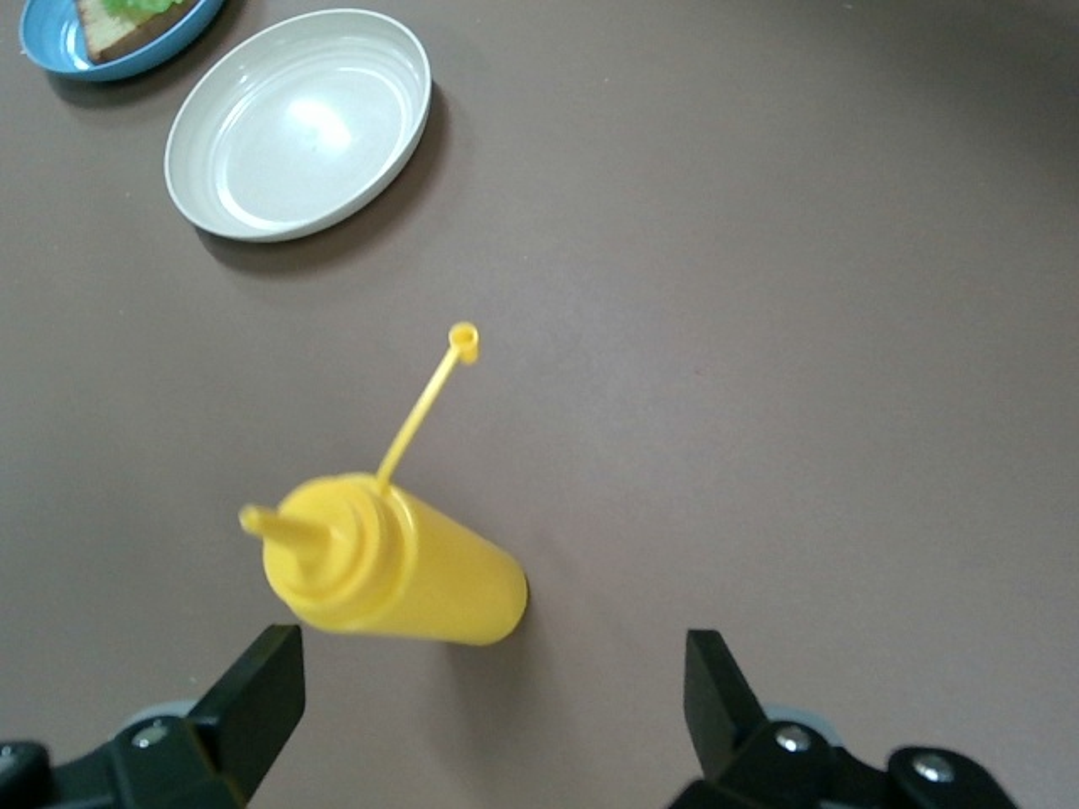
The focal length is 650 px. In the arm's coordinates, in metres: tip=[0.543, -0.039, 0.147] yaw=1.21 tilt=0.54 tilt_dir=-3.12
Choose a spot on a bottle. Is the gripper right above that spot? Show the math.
Bottle: at (361, 557)
Spot straight below the gripper: (590, 652)
Offset right in the image ~ -0.039 m
Offset up in the image ~ 0.023 m
Image right, in the arm's axes = (cos(yaw), sin(yaw)) = (cos(1.21), sin(1.21)) = (0.353, 0.936)
Image up, in the arm's axes = (-sin(yaw), cos(yaw)) = (-0.936, 0.353)
Move = offset right * image right + offset up * image up = -0.039 * (0.353, 0.936) + 0.023 * (-0.936, 0.353) = (-0.035, -0.028) m
Goal = tip + move = (0.543, -0.039) + (-0.035, -0.028) = (0.508, -0.067) m
Length of the move = sqrt((-0.035)**2 + (-0.028)**2) = 0.045 m
Lined up (within 0.02 m)? 0.045 >= 0.02, so no
